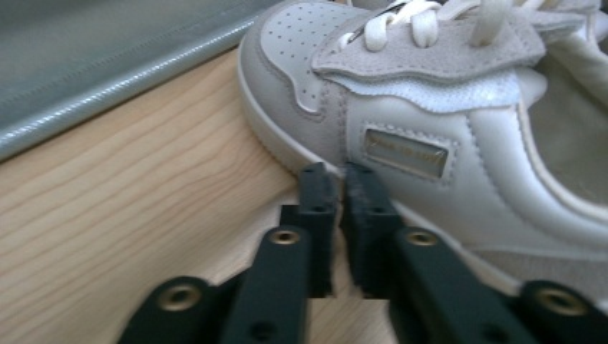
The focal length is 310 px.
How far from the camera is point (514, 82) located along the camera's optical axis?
88mm

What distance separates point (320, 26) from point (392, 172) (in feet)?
0.24

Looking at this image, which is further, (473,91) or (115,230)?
(115,230)

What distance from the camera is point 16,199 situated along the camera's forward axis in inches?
4.56

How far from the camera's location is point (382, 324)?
104 millimetres

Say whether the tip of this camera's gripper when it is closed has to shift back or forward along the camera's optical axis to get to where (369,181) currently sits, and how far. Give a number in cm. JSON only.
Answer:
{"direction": "back", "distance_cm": 2.3}

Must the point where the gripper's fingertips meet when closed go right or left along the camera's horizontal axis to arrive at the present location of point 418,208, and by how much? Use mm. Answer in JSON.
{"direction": "right", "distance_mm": 24}

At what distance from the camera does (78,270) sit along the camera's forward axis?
0.346ft

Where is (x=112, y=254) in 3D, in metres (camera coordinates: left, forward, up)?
(0.068, 0.109, -0.029)

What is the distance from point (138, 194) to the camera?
12.1 centimetres

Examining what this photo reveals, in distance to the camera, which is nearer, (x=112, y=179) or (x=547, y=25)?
(x=547, y=25)

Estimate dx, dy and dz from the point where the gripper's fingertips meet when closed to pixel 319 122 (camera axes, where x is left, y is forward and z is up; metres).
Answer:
(0.004, 0.002, 0.026)

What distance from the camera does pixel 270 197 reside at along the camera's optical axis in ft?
0.41

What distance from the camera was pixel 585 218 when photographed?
2.74 inches

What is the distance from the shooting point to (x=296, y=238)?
0.07 metres

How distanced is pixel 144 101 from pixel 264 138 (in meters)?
0.06

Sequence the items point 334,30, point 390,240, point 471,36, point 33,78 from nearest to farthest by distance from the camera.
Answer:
point 390,240
point 471,36
point 334,30
point 33,78

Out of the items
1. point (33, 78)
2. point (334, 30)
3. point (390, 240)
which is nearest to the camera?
point (390, 240)

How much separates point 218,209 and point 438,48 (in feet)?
0.32

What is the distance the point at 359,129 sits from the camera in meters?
0.09

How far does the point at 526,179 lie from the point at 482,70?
3.6 cm

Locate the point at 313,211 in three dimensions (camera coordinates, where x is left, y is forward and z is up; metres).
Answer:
(-0.002, 0.077, -0.010)

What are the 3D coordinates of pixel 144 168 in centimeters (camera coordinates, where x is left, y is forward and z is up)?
(6.6, 12.7, 0.2)

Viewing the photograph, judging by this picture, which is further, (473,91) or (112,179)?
(112,179)

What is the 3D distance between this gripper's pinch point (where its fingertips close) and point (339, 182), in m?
0.01
